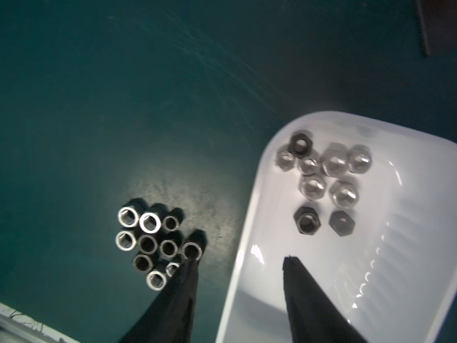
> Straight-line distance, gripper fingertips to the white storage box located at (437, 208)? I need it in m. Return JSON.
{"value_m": 0.196}
